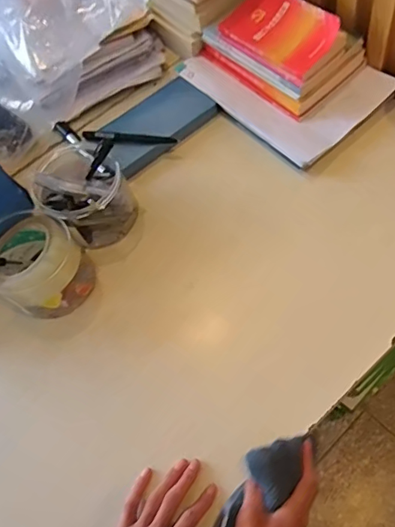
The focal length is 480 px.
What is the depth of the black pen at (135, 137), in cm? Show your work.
Opposite edges: (81, 135), (178, 142)
Physical span across the view ≈ 15.1 cm
Apparent span = sqrt((178 - 81)^2 + (142 - 135)^2) = 97 px
Distance from the camera = focal length * physical span / apparent span = 480 * 15.1 / 97 = 74.7 cm
